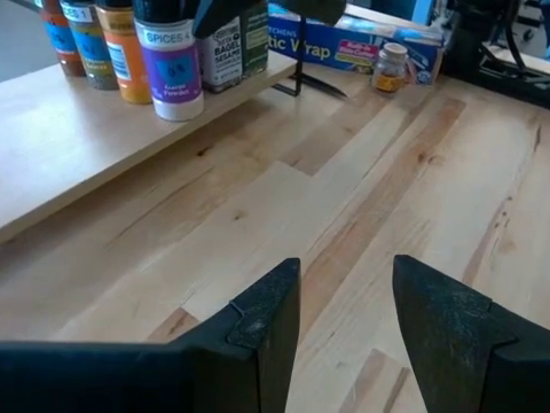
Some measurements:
> Based on this photo, what's the distance between the spot at [134, 249] and the shelf at [44, 150], in inches? Leave out the unit.
5
> The spot at [252, 179] is how far from the spot at [188, 285], in inches? Leave out the unit.
5
> Tell me the distance between the spot at [214, 168] and the spot at [151, 230]. I need it in inches. Leave out the unit.
4
> Guess how far the shelf at [44, 150] is from the lens. I need it in inches. Leave out the unit.
13
> How far is the spot at [94, 306] from me, looking through this camera, in inches? Leave out the unit.
11
> What's the length of the vector from the spot at [94, 306] to the spot at [335, 177], in inches? Leave out the unit.
9
> What depth would a depth sensor at the camera report for the spot at [151, 230], in inches? Leave out the unit.
13
> Camera-to-spot at [188, 285] range, in inches? Leave out the unit.
11
